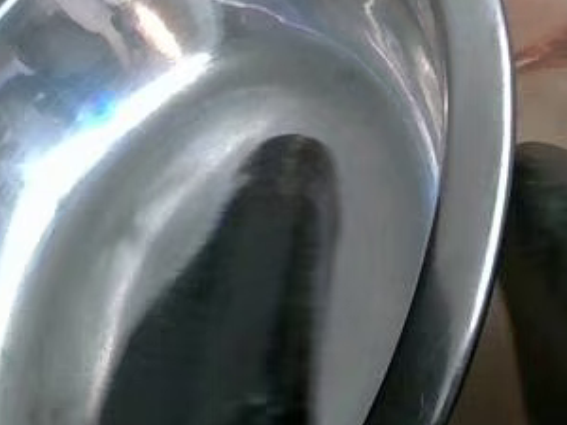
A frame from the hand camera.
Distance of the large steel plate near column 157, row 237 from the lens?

That's 7.0 in.

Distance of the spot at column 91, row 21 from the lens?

That's 7.2 in.

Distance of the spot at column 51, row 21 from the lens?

That's 7.2 in.

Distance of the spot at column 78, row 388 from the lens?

That's 6.8 in.

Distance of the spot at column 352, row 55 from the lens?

That's 5.9 in.

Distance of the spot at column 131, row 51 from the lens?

That's 7.2 in.

